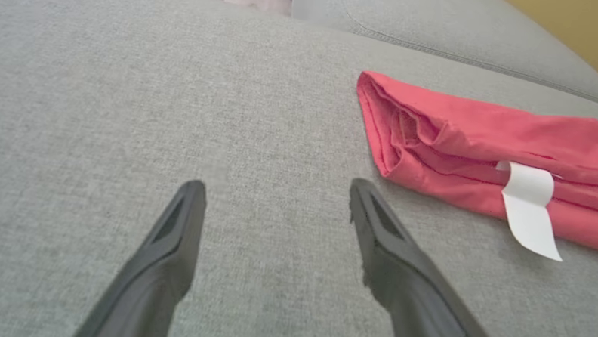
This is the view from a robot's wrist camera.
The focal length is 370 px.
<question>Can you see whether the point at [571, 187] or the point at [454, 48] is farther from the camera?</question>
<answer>The point at [454, 48].</answer>
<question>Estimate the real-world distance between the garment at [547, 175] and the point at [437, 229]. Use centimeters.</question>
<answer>About 7.0 centimetres.</answer>
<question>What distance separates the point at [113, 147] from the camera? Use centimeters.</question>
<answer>About 16.7 centimetres.</answer>
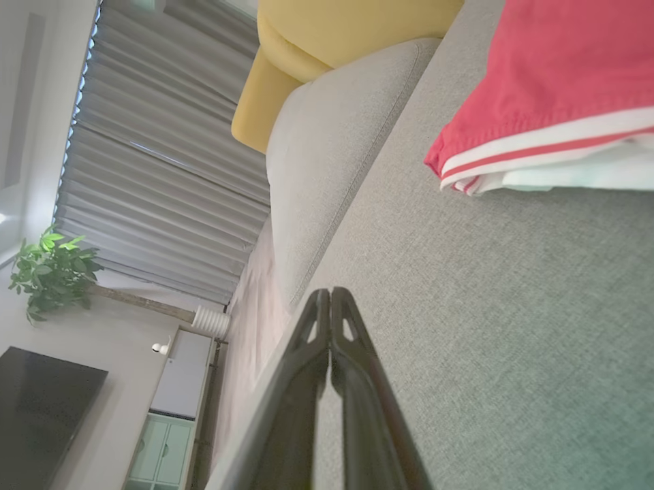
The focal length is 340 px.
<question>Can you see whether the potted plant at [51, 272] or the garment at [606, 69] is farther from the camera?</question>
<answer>The potted plant.</answer>
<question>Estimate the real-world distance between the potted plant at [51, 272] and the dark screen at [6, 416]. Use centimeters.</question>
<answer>About 133.7 centimetres.</answer>
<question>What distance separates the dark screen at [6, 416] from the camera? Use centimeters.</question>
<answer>About 192.5 centimetres.</answer>
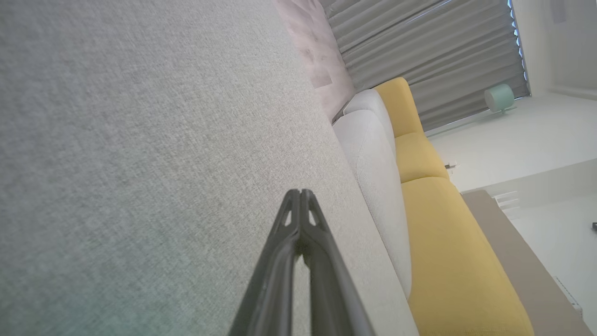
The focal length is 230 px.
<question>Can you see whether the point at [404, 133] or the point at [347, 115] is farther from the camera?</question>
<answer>The point at [404, 133].</answer>
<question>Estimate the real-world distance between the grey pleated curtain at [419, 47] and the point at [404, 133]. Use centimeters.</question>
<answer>About 132.0 centimetres.</answer>
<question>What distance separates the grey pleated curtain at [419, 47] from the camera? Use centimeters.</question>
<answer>About 298.4 centimetres.</answer>
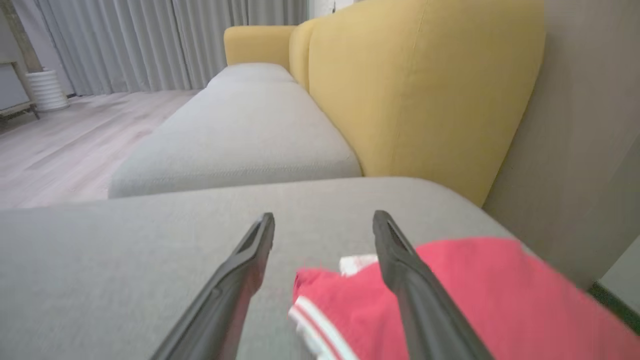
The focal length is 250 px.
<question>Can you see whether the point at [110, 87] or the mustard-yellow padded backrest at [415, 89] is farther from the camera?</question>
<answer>The point at [110, 87].</answer>
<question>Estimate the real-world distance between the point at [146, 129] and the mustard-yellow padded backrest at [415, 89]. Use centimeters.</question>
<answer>About 200.7 centimetres.</answer>
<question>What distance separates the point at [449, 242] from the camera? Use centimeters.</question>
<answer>About 21.7 centimetres.</answer>
